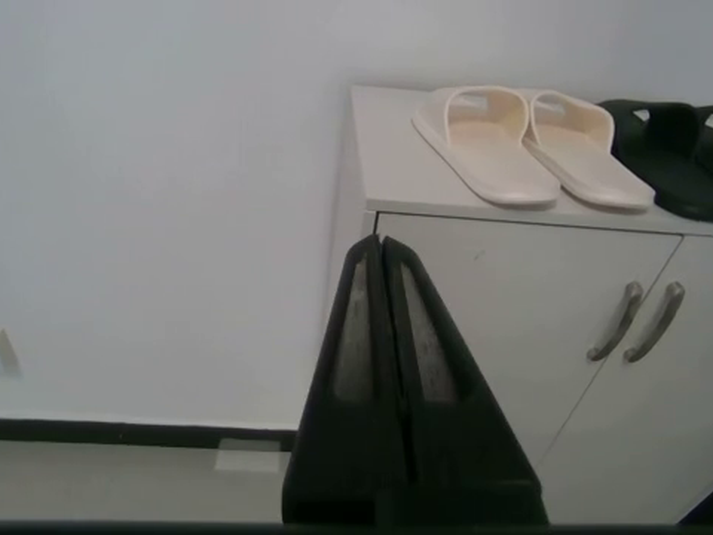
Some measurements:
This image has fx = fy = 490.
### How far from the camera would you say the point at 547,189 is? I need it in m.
Depth: 0.273 metres.

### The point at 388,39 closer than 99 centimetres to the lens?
yep

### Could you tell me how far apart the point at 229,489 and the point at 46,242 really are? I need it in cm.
That's roughly 41.4 centimetres.

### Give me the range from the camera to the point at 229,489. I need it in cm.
Approximately 67.2 centimetres.

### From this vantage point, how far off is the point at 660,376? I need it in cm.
37.6 centimetres.

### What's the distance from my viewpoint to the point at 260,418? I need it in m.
0.688 metres.

